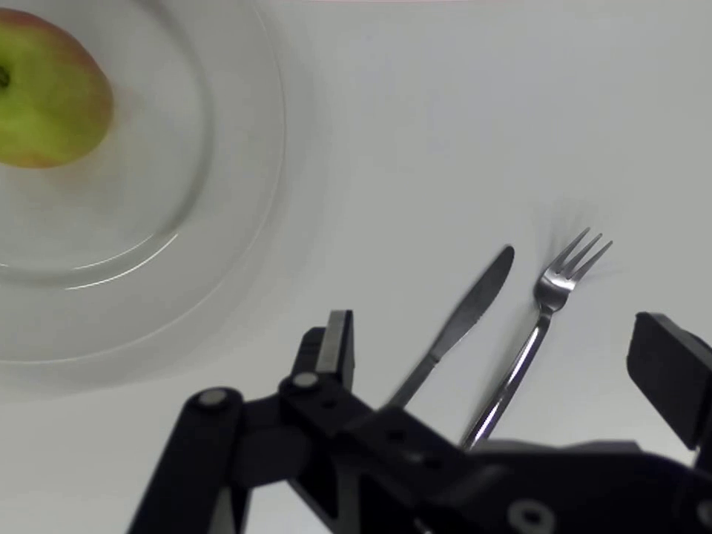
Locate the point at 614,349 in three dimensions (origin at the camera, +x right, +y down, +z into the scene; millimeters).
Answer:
(182, 58, 345)

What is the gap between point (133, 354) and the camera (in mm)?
309

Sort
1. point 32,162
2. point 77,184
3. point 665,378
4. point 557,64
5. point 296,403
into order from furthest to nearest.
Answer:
point 557,64, point 77,184, point 32,162, point 665,378, point 296,403

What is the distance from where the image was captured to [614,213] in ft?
1.11

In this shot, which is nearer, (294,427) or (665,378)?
(294,427)

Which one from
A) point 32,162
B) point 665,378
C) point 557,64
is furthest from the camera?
point 557,64

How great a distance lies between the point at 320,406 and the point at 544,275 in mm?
265

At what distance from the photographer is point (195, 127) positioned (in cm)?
29.7

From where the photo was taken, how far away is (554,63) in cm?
32.3

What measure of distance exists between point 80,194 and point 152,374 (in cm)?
11.1

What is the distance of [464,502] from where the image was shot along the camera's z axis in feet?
0.24

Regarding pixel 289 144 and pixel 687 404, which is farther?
pixel 289 144

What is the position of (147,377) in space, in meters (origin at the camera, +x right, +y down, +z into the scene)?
(-0.123, 0.066, 0.311)

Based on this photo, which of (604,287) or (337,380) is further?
(604,287)

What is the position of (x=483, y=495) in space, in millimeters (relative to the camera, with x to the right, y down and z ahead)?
(19, 33, 73)

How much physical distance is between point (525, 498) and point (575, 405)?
0.31 m

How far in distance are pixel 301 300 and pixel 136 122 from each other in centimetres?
13.7

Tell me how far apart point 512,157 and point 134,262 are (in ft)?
0.78

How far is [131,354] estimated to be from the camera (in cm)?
30.9

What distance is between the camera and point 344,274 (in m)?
0.32

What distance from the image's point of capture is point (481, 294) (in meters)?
0.33

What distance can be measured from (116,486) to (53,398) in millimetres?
64

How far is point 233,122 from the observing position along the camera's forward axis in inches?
11.77
